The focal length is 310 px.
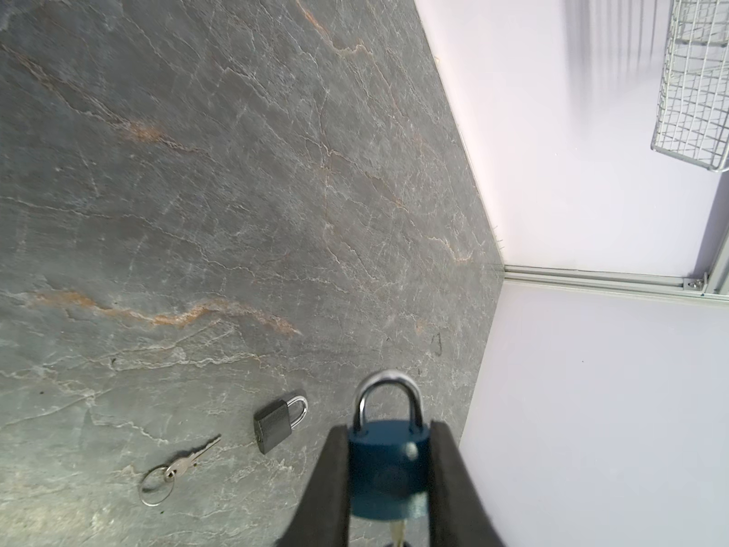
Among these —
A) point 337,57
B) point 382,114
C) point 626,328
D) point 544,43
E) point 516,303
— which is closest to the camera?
point 337,57

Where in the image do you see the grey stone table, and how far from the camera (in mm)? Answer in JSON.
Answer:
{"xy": [176, 189], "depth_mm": 213}

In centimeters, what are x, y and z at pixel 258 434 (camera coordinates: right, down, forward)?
(-9.0, 12.9, 27.0)

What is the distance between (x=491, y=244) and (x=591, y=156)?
0.242 metres

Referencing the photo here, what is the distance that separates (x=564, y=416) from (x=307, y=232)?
0.625 metres

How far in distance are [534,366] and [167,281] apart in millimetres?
705

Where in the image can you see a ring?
(144, 501)

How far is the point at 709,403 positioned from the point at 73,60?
0.893 m

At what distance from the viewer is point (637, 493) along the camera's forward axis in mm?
499

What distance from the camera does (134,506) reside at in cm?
21.1

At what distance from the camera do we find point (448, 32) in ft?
1.409

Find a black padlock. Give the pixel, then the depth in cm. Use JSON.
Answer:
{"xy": [277, 424], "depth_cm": 27.9}

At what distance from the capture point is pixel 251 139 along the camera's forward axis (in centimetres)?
24.7

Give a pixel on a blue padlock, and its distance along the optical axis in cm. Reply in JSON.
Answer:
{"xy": [386, 468], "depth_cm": 7.6}

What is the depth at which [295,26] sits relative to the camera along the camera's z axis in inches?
10.57

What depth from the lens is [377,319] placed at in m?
0.389

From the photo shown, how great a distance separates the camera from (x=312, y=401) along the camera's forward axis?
31.9 cm

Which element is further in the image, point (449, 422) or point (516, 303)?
point (516, 303)

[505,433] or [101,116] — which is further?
[505,433]

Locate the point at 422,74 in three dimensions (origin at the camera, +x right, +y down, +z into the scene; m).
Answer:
(0.081, -0.256, 0.417)

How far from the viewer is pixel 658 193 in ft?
1.593
